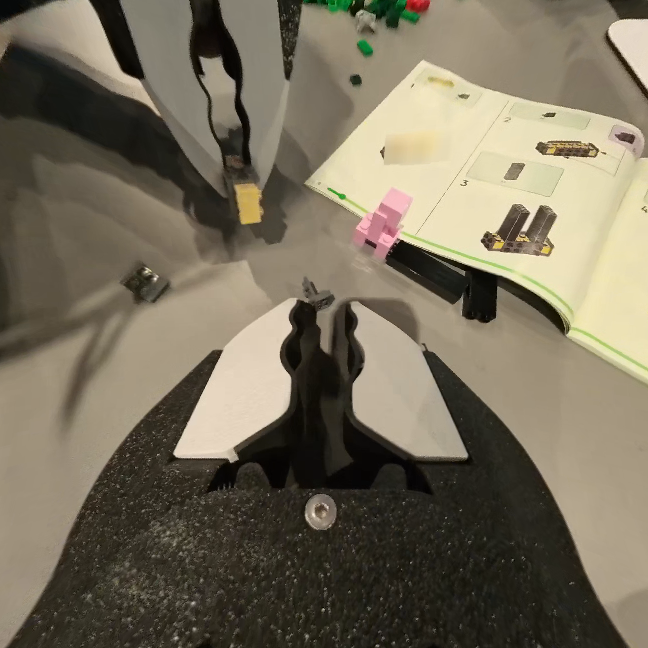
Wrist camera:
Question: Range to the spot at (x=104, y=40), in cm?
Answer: 23.2 cm

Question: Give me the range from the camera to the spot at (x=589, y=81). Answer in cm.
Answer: 24.1 cm

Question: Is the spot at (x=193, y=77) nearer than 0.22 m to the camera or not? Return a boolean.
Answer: true

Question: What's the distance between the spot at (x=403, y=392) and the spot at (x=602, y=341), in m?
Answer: 0.159 m

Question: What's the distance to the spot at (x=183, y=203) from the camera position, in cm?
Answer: 18.1 cm

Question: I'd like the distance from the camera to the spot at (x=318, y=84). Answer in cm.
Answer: 22.5 cm

